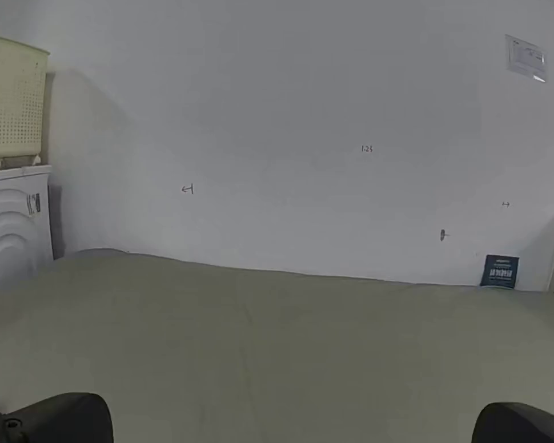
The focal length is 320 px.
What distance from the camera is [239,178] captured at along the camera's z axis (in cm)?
117.4

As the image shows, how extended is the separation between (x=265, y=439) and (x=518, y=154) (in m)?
1.330

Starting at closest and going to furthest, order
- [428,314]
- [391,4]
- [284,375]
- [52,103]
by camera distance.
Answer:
[284,375]
[428,314]
[391,4]
[52,103]

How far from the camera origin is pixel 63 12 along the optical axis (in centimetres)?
110.4

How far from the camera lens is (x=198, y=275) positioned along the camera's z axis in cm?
105.2

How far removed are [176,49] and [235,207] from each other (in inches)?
26.03

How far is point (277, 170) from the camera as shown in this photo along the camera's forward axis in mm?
1156

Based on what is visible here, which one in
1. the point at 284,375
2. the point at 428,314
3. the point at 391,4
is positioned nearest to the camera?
the point at 284,375

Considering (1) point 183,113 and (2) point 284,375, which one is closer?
(2) point 284,375

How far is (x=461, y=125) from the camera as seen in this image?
106.6cm

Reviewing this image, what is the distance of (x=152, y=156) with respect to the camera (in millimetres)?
1189

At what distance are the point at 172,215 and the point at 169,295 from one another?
17.31 inches

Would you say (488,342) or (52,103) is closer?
(488,342)

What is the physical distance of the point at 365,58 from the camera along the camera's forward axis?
1.058 metres

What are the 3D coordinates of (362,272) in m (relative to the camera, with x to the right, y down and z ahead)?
(0.324, 0.192, 1.189)

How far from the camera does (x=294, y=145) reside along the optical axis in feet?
3.729

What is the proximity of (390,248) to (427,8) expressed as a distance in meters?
0.963

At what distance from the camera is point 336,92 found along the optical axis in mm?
1091

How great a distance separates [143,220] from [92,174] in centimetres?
31.2

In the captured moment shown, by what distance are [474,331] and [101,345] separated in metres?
0.896

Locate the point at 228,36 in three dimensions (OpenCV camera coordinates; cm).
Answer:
(-18.7, -69.0, 108.5)

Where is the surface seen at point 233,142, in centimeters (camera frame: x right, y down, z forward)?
(-15.9, -28.8, 115.3)
